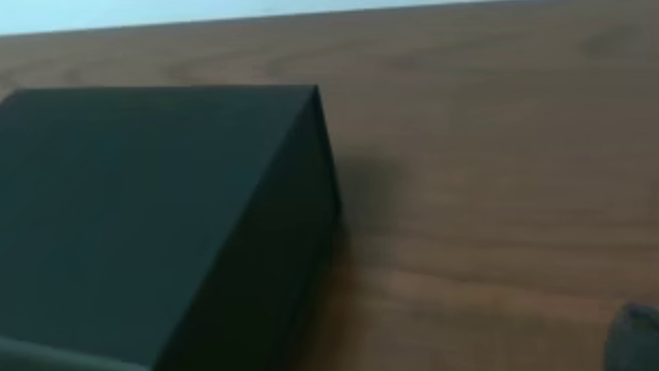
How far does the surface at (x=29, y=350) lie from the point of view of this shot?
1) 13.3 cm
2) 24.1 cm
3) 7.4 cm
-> 2
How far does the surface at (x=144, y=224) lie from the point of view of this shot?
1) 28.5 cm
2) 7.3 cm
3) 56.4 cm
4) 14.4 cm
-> 1
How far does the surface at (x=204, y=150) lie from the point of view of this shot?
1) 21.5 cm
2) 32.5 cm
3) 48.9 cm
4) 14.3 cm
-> 2
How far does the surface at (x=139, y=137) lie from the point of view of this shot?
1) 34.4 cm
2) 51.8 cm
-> 1
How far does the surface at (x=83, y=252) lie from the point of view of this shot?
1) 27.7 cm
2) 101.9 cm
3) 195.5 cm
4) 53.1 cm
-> 1
